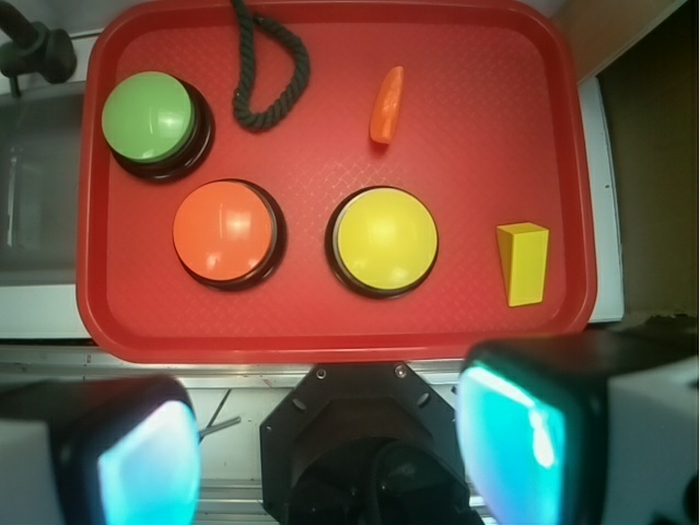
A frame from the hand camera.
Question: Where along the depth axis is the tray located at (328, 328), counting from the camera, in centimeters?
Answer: 29.5cm

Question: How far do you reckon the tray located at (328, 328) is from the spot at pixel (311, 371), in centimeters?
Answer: 3.7cm

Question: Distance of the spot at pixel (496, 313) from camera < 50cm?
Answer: Yes

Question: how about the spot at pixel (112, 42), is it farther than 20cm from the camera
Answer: Yes

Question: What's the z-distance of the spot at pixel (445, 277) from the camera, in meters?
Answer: 0.299m

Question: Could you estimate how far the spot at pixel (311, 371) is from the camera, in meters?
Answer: 0.280m

